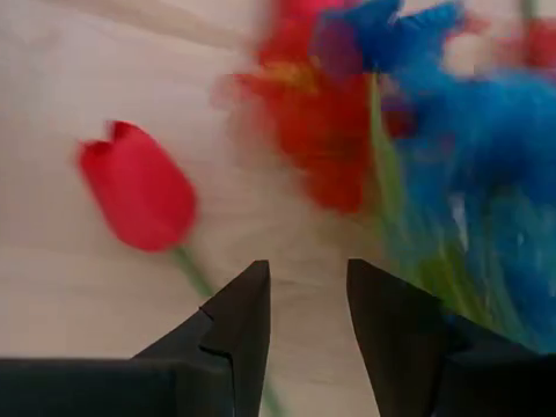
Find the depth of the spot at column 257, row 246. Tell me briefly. I'd say 17 cm.
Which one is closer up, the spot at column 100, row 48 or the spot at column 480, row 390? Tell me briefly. The spot at column 480, row 390 is closer to the camera.
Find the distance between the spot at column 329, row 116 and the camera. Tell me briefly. Estimated at 17 cm.
